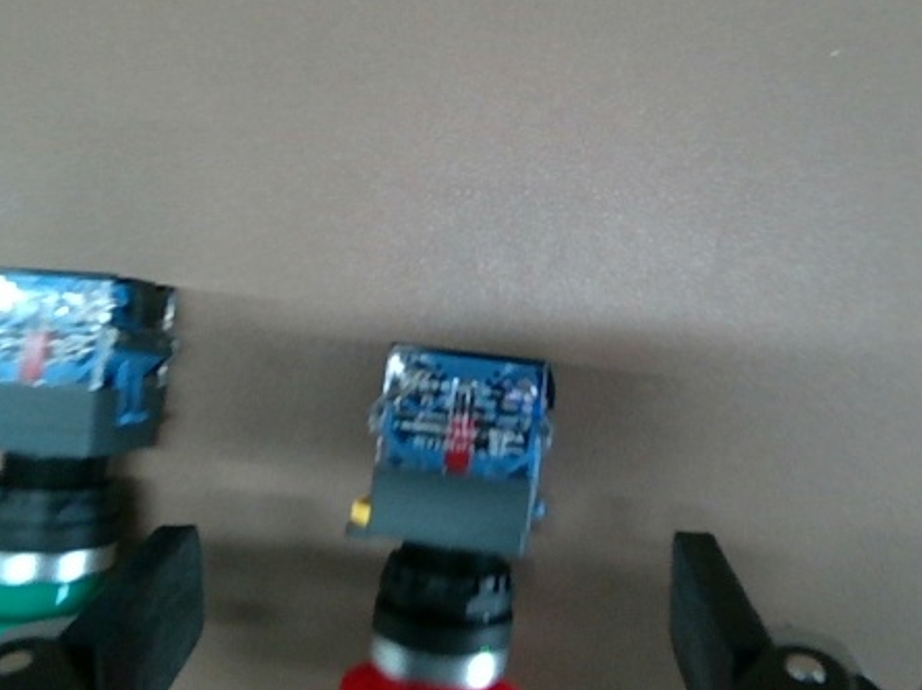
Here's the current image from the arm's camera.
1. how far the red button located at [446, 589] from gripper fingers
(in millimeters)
7 mm
